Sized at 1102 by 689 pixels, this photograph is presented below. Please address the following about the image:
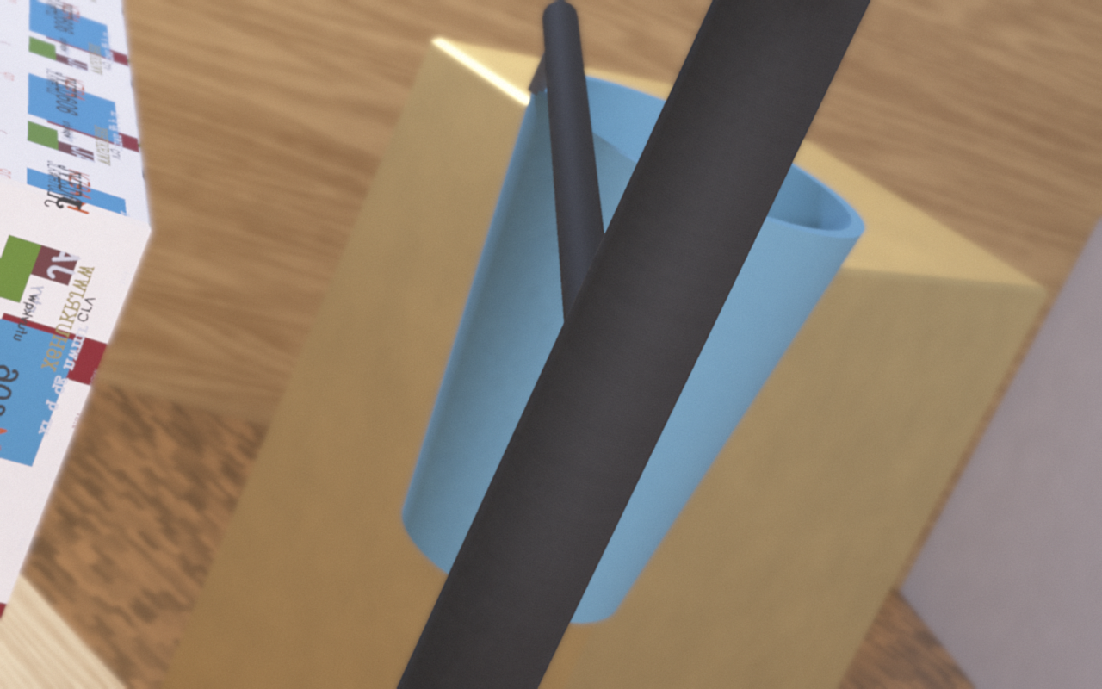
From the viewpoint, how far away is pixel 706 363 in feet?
1.355

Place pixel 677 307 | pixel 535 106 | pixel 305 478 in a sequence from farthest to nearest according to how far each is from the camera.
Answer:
pixel 305 478
pixel 535 106
pixel 677 307

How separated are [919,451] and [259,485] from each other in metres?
0.513

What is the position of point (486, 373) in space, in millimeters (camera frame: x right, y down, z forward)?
(-13, 6, 425)

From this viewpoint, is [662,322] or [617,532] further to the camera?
[617,532]

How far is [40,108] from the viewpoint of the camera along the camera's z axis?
15.59 inches

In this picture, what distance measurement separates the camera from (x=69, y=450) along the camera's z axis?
3.091 meters

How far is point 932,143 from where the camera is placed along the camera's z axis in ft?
11.746

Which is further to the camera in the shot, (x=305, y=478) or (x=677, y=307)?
(x=305, y=478)

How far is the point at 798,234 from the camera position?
1.322 ft

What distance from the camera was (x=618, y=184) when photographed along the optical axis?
0.399 meters

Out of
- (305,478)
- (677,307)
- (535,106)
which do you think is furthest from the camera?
(305,478)

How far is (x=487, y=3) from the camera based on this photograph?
325.4 cm

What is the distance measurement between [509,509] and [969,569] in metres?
3.622

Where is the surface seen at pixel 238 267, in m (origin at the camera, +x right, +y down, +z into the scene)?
(-0.483, -0.119, 3.327)

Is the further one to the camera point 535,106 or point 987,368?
point 987,368

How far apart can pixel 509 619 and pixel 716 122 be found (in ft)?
0.236

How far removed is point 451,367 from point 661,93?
132.2 centimetres

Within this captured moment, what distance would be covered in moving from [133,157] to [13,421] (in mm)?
54

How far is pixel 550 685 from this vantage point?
148.9 centimetres

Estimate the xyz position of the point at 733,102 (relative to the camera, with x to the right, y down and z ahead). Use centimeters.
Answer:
(2.2, -3.0, 26.3)

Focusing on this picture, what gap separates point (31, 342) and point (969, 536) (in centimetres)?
358.0

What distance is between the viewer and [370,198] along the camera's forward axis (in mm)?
1613
